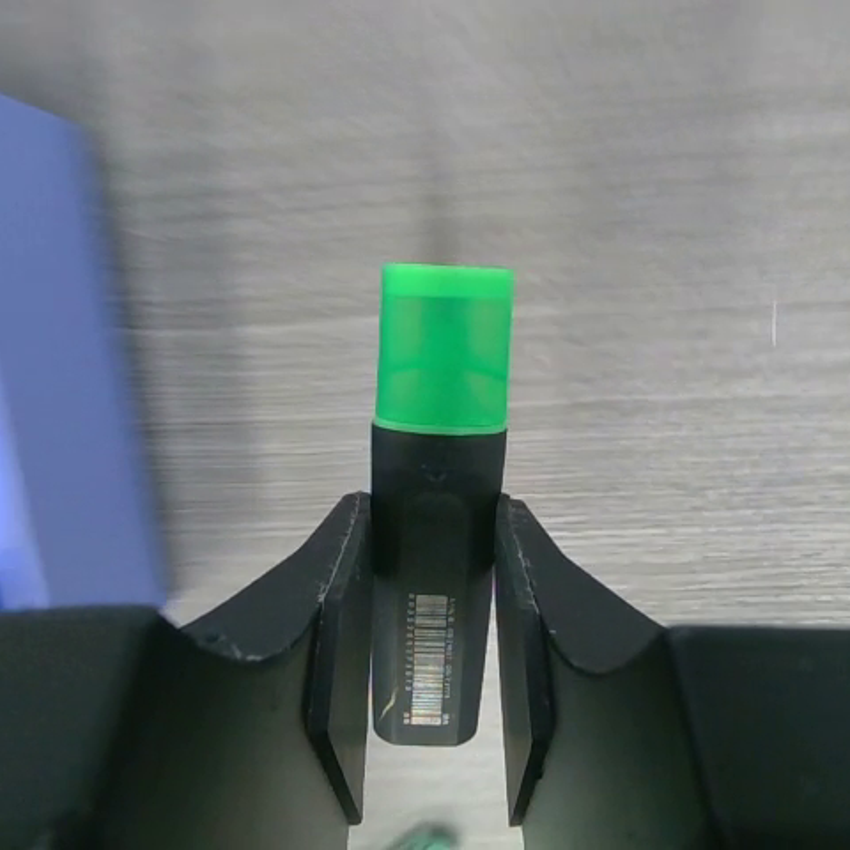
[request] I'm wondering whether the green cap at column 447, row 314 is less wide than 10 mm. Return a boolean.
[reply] False
